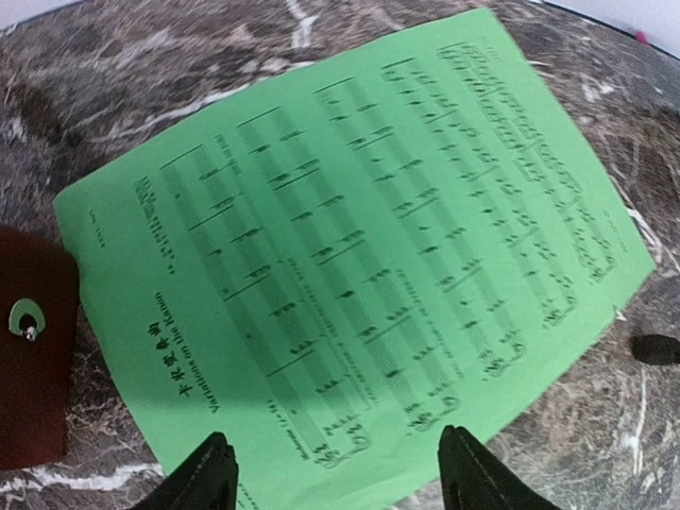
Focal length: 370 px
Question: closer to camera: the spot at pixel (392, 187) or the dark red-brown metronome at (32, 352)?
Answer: The dark red-brown metronome at (32, 352)

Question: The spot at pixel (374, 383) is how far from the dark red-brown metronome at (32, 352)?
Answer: 5.7 in

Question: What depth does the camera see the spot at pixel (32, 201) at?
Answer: 6.0 in

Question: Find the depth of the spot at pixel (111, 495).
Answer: 4.9 in

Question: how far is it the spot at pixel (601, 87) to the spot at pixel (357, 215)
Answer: 8.9 in

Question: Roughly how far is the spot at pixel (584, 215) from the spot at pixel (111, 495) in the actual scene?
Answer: 11.5 in

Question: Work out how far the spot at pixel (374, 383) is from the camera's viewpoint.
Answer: 5.8 in

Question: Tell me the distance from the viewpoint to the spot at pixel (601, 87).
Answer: 8.0 in

